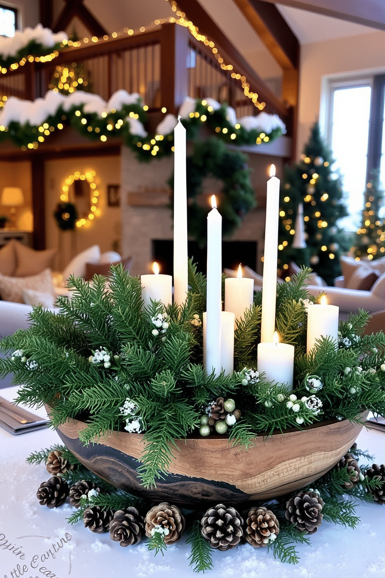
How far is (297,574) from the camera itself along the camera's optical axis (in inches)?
22.7

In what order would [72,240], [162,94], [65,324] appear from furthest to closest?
[72,240]
[162,94]
[65,324]

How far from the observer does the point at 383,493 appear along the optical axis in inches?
28.2

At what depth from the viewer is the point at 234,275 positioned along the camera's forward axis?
316 cm

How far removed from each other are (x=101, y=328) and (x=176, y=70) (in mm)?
5963

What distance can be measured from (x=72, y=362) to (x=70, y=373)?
0.04ft

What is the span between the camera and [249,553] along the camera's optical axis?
618mm

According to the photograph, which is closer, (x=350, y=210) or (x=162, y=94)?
(x=162, y=94)

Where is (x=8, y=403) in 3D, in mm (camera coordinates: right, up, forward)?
(-367, -230, 1112)

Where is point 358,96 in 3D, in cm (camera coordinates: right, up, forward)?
(233, 270, 770)

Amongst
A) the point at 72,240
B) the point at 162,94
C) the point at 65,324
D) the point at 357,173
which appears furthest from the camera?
the point at 72,240

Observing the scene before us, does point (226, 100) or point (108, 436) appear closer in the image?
point (108, 436)

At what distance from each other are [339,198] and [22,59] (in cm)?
469

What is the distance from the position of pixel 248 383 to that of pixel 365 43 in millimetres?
7888

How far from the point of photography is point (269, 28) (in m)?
7.60

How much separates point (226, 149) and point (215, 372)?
5.97m

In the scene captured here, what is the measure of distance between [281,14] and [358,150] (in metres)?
2.20

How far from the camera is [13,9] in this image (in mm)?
10224

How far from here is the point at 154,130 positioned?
637 cm

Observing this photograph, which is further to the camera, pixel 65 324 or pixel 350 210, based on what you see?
pixel 350 210

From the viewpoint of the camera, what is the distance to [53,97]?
21.9 ft

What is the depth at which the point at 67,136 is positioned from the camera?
7.30 metres

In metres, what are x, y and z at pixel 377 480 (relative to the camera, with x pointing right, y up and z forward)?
(0.24, -0.25, 0.72)
